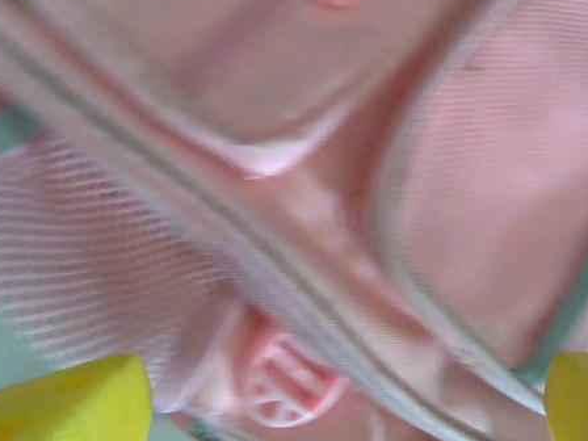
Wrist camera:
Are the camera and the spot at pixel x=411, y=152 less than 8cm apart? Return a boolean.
False

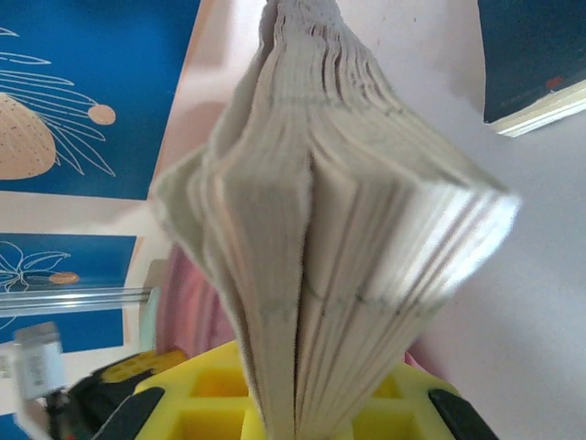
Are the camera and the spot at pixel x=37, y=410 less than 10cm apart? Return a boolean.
False

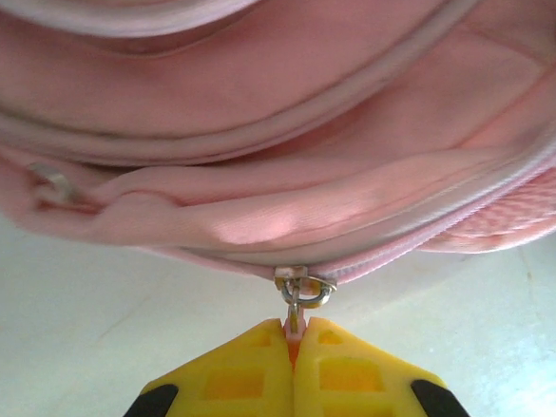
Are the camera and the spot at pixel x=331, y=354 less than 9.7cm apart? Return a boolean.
True

